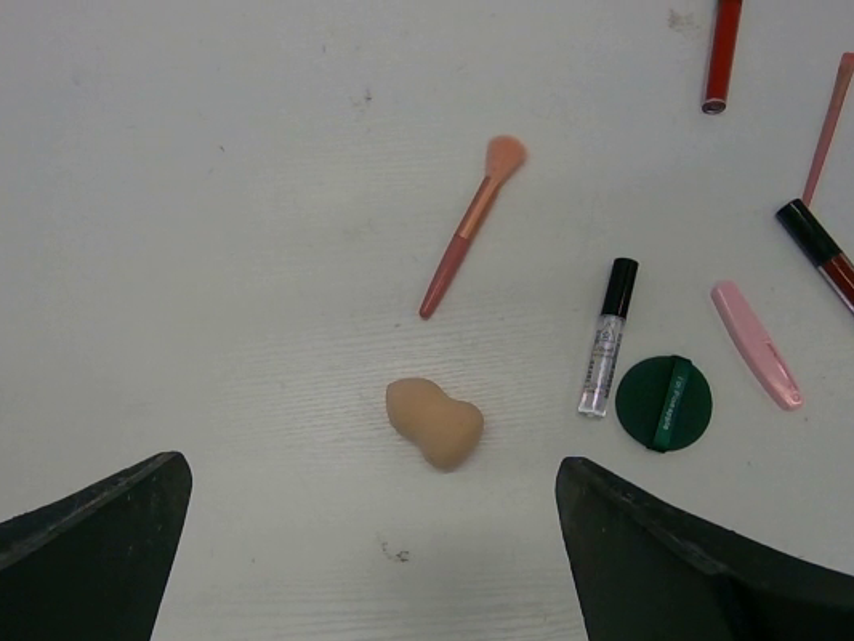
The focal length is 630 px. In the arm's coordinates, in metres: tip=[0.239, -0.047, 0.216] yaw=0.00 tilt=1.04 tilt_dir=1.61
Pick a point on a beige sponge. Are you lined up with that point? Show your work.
Beige sponge: pixel (435, 422)
Where the gripper would land if lowered vertically: (410, 482)
Error right in the picture ≈ 0.014 m
Error up in the picture ≈ 0.030 m
Picture right, in the arm's axes = (cos(yaw), sin(yaw)) = (cos(0.00), sin(0.00)) = (1.000, 0.000)
Picture up, in the arm's axes = (-sin(yaw), cos(yaw)) = (0.000, 1.000)
Move = error right · picture right + error up · picture up = 0.014 · (1.000, 0.000) + 0.030 · (0.000, 1.000) = (0.014, 0.030) m
Target = tip + move = (0.239, -0.047) + (0.014, 0.030) = (0.253, -0.017) m
Distance to move = √(0.014² + 0.030²) = 0.033 m
Lined up (within 0.02 m)? 0.033 ≥ 0.02, so no
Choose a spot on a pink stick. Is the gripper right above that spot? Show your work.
Pink stick: pixel (758, 343)
Where the gripper would land if lowered vertically: (410, 482)
Error right in the picture ≈ 0.191 m
Error up in the picture ≈ 0.075 m
Picture right, in the arm's axes = (cos(yaw), sin(yaw)) = (cos(0.00), sin(0.00)) = (1.000, 0.000)
Picture up, in the arm's axes = (-sin(yaw), cos(yaw)) = (0.000, 1.000)
Move = error right · picture right + error up · picture up = 0.191 · (1.000, 0.000) + 0.075 · (0.000, 1.000) = (0.191, 0.075) m
Target = tip + move = (0.239, -0.047) + (0.191, 0.075) = (0.430, 0.028) m
Distance to move = √(0.191² + 0.075²) = 0.205 m
Lined up (within 0.02 m)? 0.205 ≥ 0.02, so no
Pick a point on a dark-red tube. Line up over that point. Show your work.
Dark-red tube: pixel (845, 279)
Where the gripper would land if lowered vertically: (410, 482)
Error right in the picture ≈ 0.237 m
Error up in the picture ≈ 0.109 m
Picture right, in the arm's axes = (cos(yaw), sin(yaw)) = (cos(0.00), sin(0.00)) = (1.000, 0.000)
Picture up, in the arm's axes = (-sin(yaw), cos(yaw)) = (0.000, 1.000)
Move = error right · picture right + error up · picture up = 0.237 · (1.000, 0.000) + 0.109 · (0.000, 1.000) = (0.237, 0.109) m
Target = tip + move = (0.239, -0.047) + (0.237, 0.109) = (0.476, 0.062) m
Distance to move = √(0.237² + 0.109²) = 0.261 m
Lined up before moving (within 0.02 m)? 0.261 ≥ 0.02, so no
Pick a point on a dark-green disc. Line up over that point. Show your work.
Dark-green disc: pixel (667, 401)
Where the gripper would land if lowered vertically: (410, 482)
Error right in the picture ≈ 0.138 m
Error up in the picture ≈ 0.043 m
Picture right, in the arm's axes = (cos(yaw), sin(yaw)) = (cos(0.00), sin(0.00)) = (1.000, 0.000)
Picture up, in the arm's axes = (-sin(yaw), cos(yaw)) = (0.000, 1.000)
Move = error right · picture right + error up · picture up = 0.138 · (1.000, 0.000) + 0.043 · (0.000, 1.000) = (0.138, 0.043) m
Target = tip + move = (0.239, -0.047) + (0.138, 0.043) = (0.377, -0.004) m
Distance to move = √(0.138² + 0.043²) = 0.145 m
Lined up before moving (within 0.02 m)? 0.145 ≥ 0.02, so no
